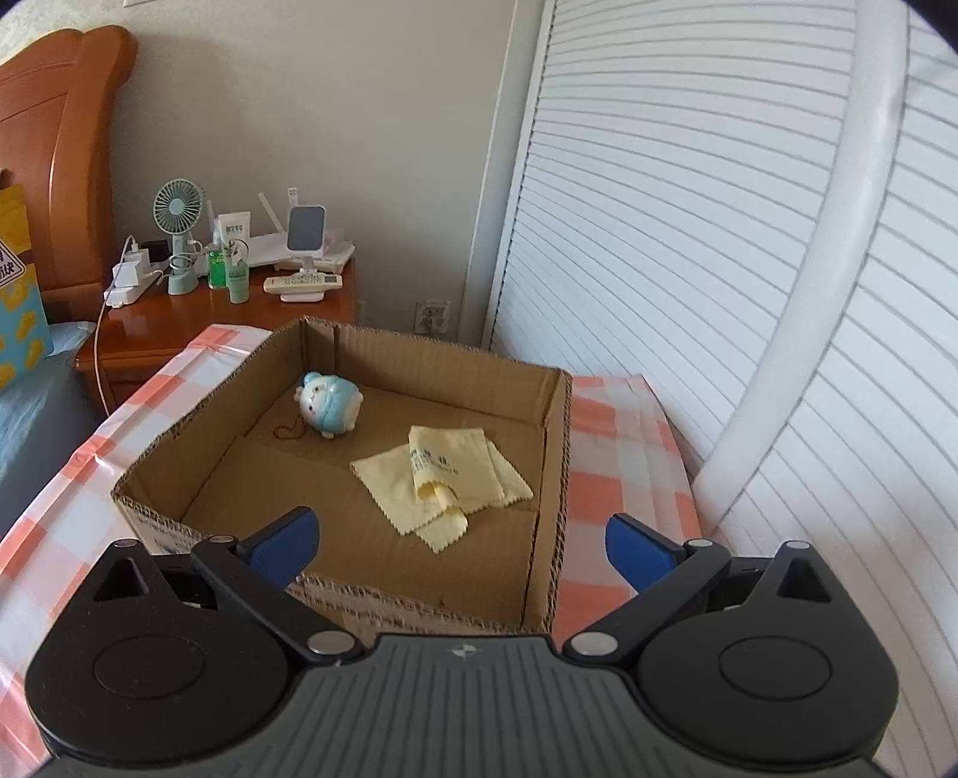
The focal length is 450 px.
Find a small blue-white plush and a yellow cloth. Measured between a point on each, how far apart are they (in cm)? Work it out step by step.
Small blue-white plush: pixel (328, 404), depth ≈ 33.0 cm
Yellow cloth: pixel (443, 488), depth ≈ 30.1 cm
Difference across the image ≈ 10.6 cm
Depth difference = 33.0 − 30.1 = 2.9 cm
Total distance = √(difference across the image² + depth difference²) = √(10.6² + 2.9²) = 11.0 cm
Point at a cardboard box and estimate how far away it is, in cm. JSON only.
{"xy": [358, 538], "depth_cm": 27.9}
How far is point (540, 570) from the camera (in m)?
0.246
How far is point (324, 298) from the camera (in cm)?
71.5
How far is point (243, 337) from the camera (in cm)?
48.3
